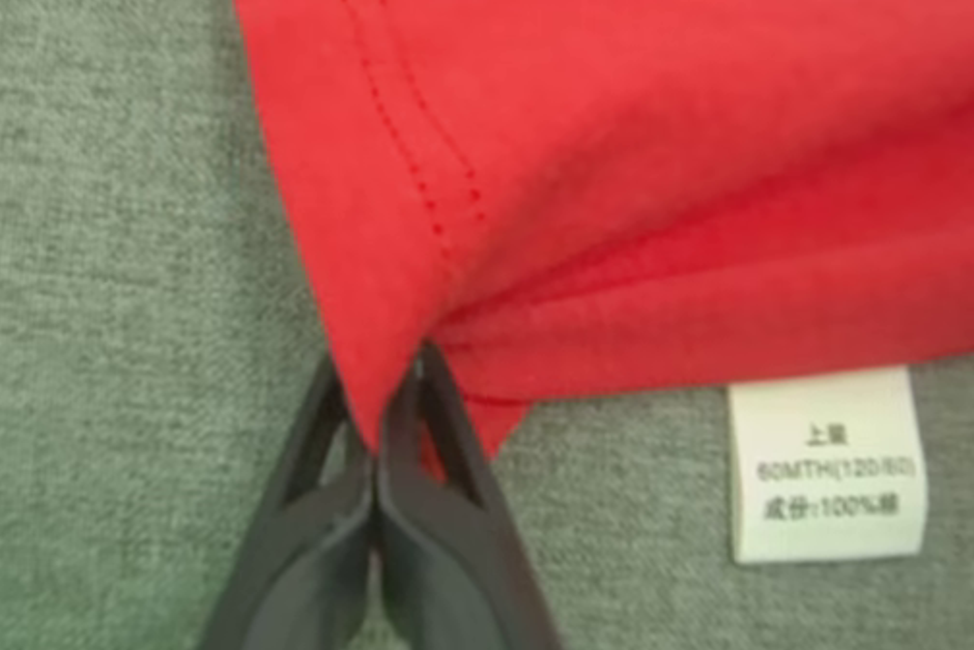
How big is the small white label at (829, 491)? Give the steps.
Real span ≈ 2.2 cm
Edges: (825, 376), (832, 560)
Span in pixels = √((832 - 825)² + (560 - 376)²) = 184 px
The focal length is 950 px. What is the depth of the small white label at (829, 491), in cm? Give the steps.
Depth = focal length · real span / span in pixels = 950 · 2.2 / 184 = 11.4 cm
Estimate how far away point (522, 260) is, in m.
0.11
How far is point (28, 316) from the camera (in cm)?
9.8
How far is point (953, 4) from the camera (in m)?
0.13
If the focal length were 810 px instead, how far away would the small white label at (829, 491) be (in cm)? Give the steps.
Depth = focal length · real span / span in pixels = 810 · 2.2 / 184 = 9.7 cm
